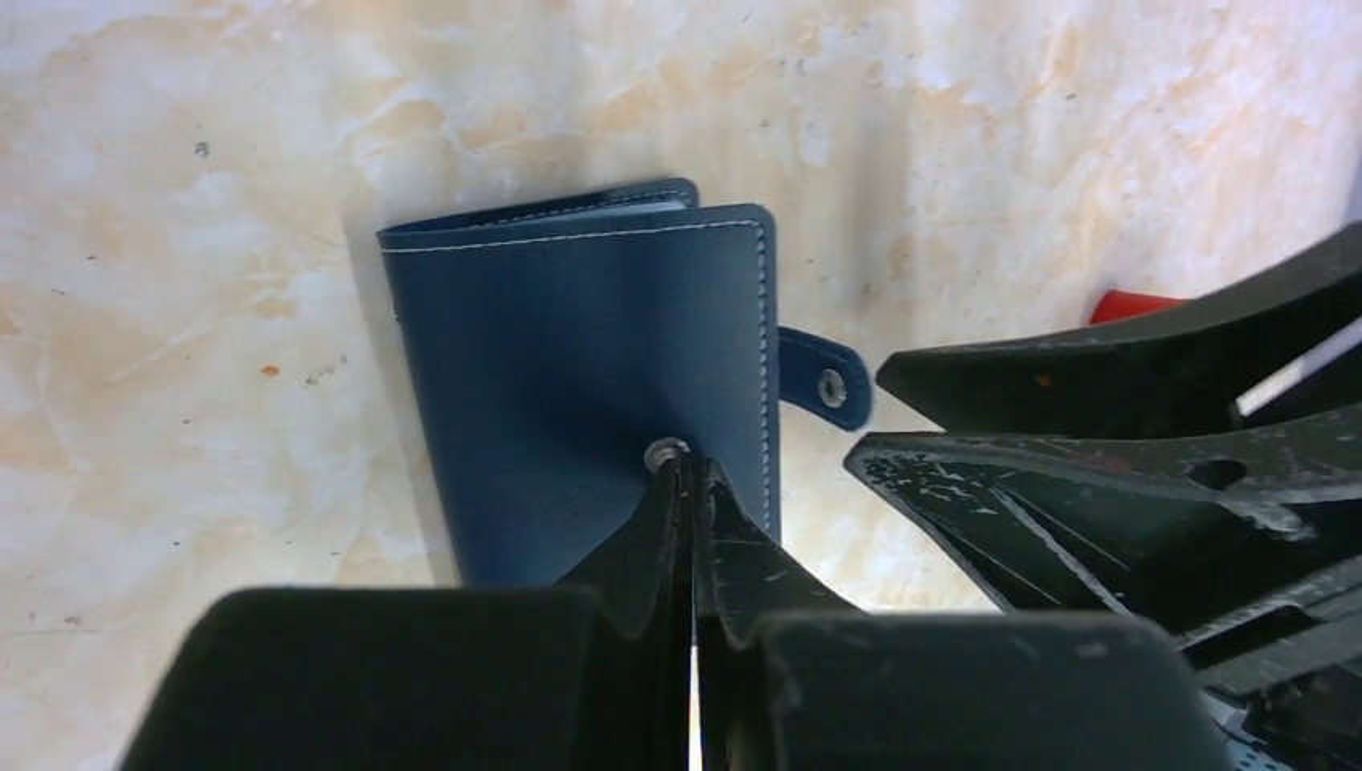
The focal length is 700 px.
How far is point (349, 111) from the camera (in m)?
0.131
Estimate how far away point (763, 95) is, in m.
0.186
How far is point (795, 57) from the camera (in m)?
0.189
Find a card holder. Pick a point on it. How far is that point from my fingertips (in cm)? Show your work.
Where the fingertips would meet: at (692, 476), depth ~ 14.9 cm
Card holder: at (598, 344), depth ~ 14.9 cm
Ahead = object depth - fingertip depth = 14.9 - 14.9 = 0.0 cm
Right of the fingertips ~ -2.0 cm
Down from the fingertips ~ -2.8 cm
Total distance = sqrt(ahead**2 + right**2 + down**2) = sqrt(0.0**2 + (-2.0)**2 + (-2.8)**2) = 3.4 cm
